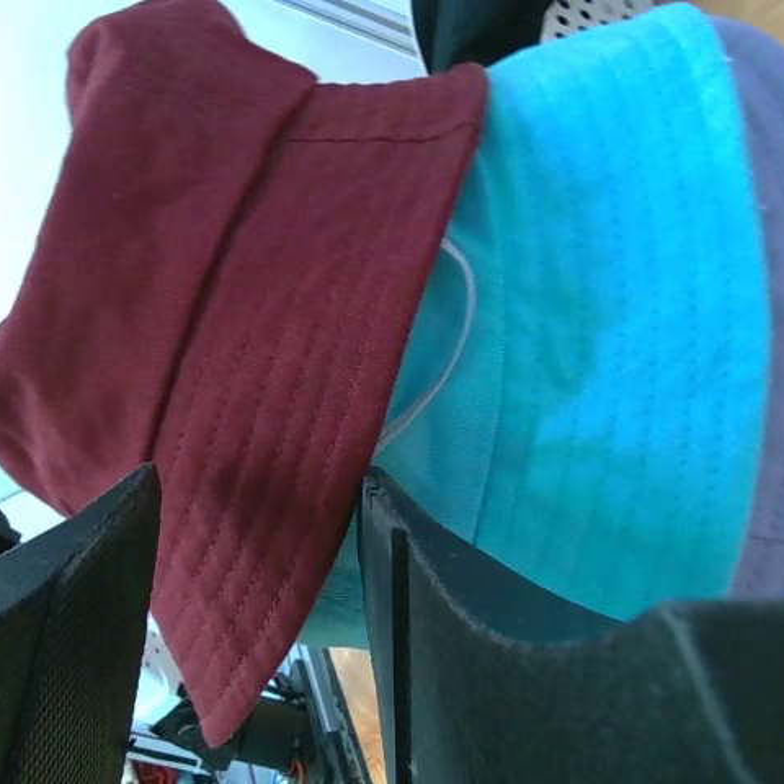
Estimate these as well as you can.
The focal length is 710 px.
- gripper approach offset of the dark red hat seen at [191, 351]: 0.023m
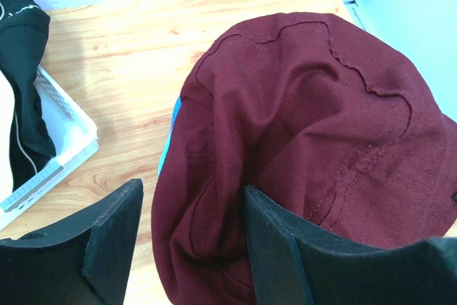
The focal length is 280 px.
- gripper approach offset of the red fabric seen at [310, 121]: 0.012m
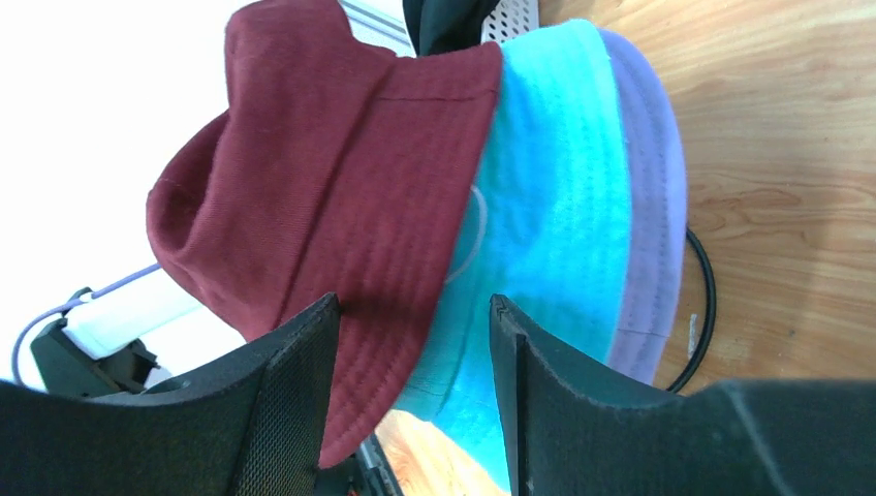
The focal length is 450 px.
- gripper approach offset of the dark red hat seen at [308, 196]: 0.035m
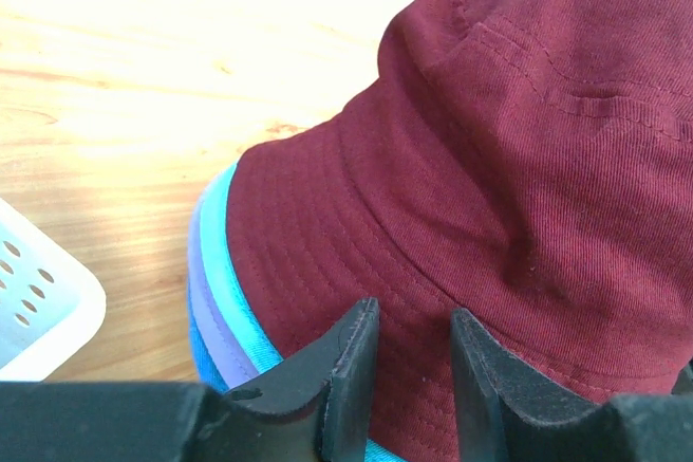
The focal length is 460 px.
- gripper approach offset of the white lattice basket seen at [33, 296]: 0.023m
